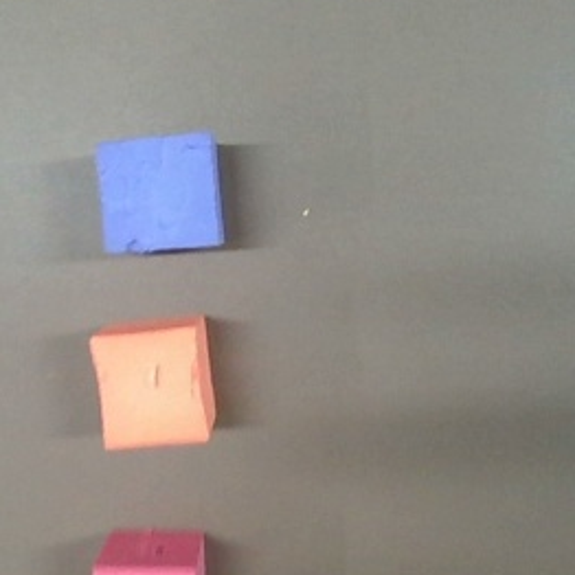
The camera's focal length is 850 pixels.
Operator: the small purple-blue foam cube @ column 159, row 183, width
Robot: 61mm, roughly.
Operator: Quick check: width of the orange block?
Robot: About 61mm across.
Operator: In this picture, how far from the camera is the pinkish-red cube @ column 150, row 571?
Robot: It's 486mm away.
